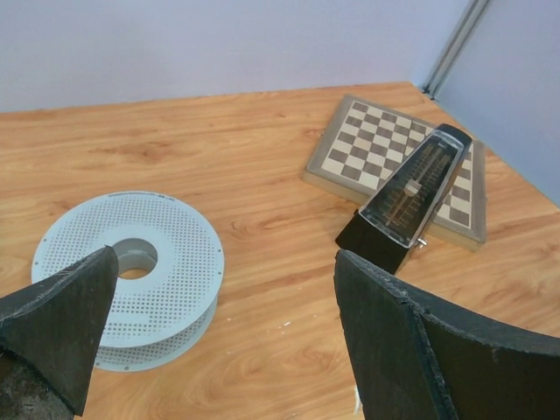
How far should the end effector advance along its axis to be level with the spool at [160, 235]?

16.9 centimetres from the fingertips.

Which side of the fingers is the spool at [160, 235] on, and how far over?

7.6 centimetres left to line up with the spool at [160, 235].

